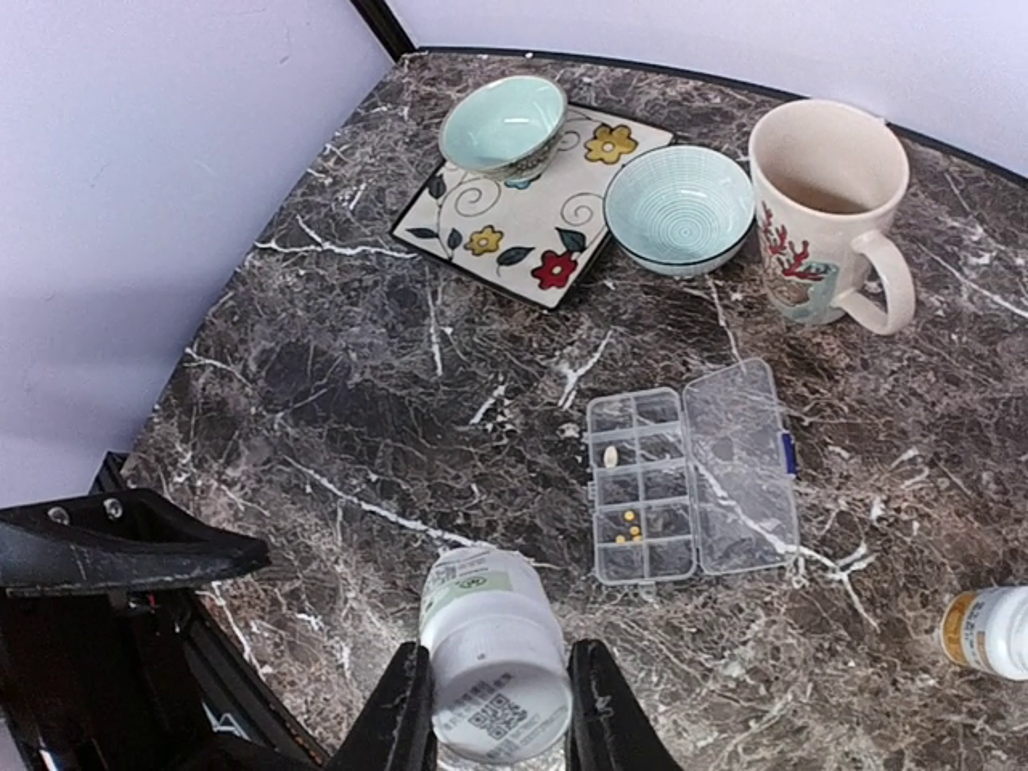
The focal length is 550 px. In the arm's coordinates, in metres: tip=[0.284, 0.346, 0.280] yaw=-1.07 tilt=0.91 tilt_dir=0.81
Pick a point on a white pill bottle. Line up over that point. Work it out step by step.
White pill bottle: at (487, 643)
Where the gripper would land: (500, 666)
Error right in the picture ≈ 0.001 m
Error up in the picture ≈ 0.005 m
Picture right, in the arm's axes = (cos(yaw), sin(yaw)) = (cos(-1.07), sin(-1.07)) = (0.480, -0.877)
Picture up, in the arm's axes = (-sin(yaw), cos(yaw)) = (0.877, 0.480)
Move = error right × picture right + error up × picture up = 0.001 × (0.480, -0.877) + 0.005 × (0.877, 0.480) = (0.005, 0.002) m
New position = tip + move = (0.284, 0.346) + (0.005, 0.002) = (0.289, 0.348) m
Distance to move = √(0.005² + 0.002²) = 0.005 m
Lined up to begin with (within 0.02 m)? 0.005 < 0.02, so yes
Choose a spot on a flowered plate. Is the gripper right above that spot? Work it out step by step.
Flowered plate: at (482, 217)
Where the gripper would land: (500, 666)
Error right in the picture ≈ -0.118 m
Error up in the picture ≈ 0.347 m
Picture right, in the arm's axes = (cos(yaw), sin(yaw)) = (cos(-1.07), sin(-1.07)) = (0.480, -0.877)
Picture up, in the arm's axes = (-sin(yaw), cos(yaw)) = (0.877, 0.480)
Move = error right × picture right + error up × picture up = -0.118 × (0.480, -0.877) + 0.347 × (0.877, 0.480) = (0.248, 0.270) m
New position = tip + move = (0.284, 0.346) + (0.248, 0.270) = (0.532, 0.616) m
Distance to move = √(0.248² + 0.270²) = 0.367 m
Lined up (within 0.02 m)? 0.367 ≥ 0.02, so no
